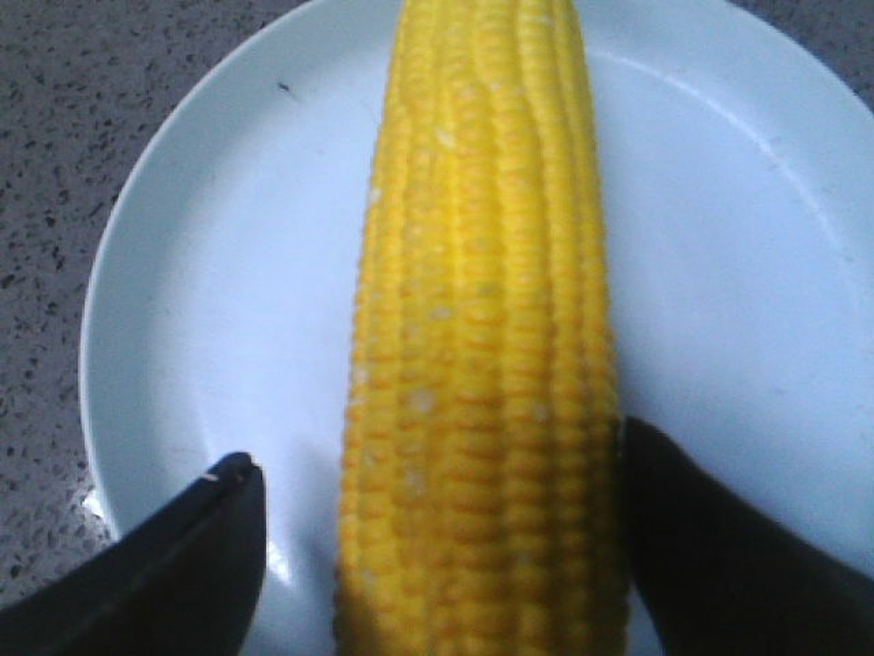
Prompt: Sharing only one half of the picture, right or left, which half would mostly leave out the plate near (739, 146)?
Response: left

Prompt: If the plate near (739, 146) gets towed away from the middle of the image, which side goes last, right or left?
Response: left

